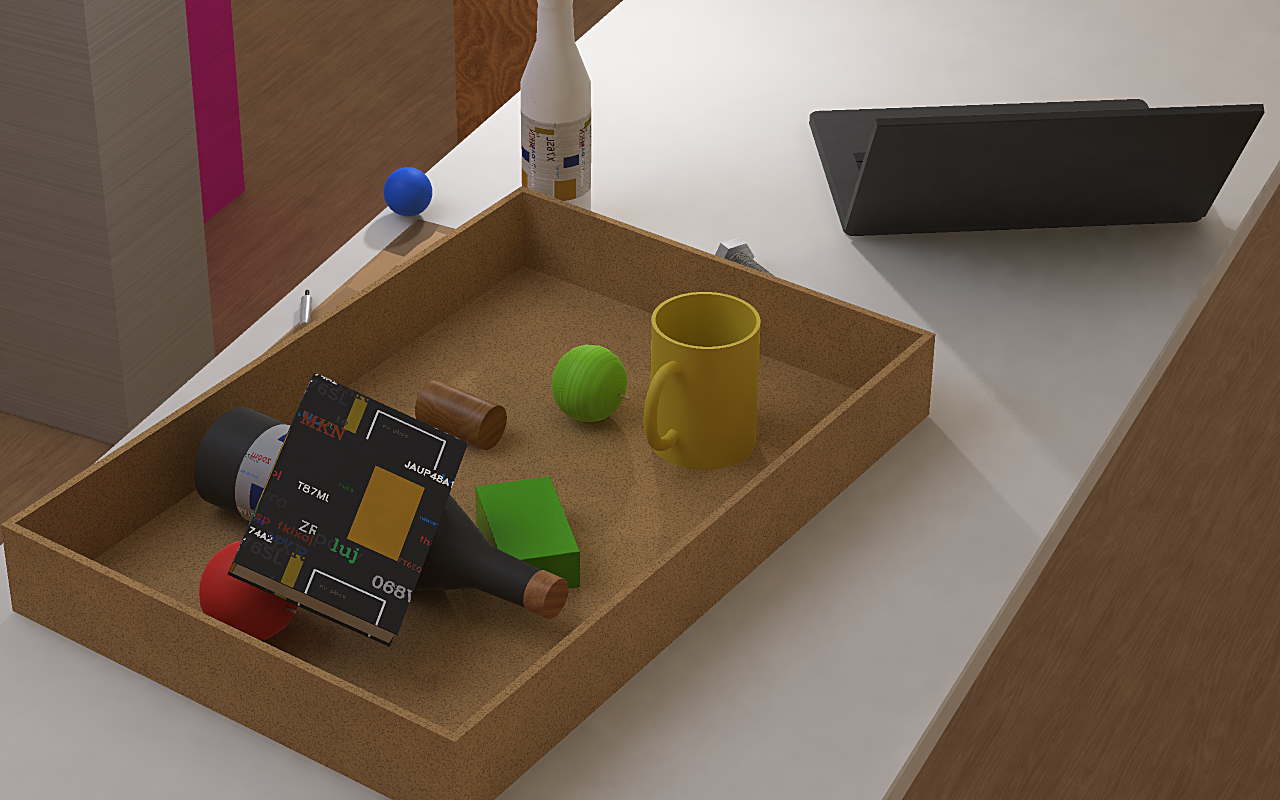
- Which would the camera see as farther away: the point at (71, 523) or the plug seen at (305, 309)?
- The plug seen at (305, 309)
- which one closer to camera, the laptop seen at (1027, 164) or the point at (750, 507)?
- The point at (750, 507)
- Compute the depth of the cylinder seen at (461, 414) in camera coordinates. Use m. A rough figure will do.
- Roughly 2.2 meters
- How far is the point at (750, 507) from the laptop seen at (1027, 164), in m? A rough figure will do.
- Roughly 0.5 meters
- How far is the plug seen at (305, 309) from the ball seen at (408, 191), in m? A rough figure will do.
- Roughly 0.2 meters
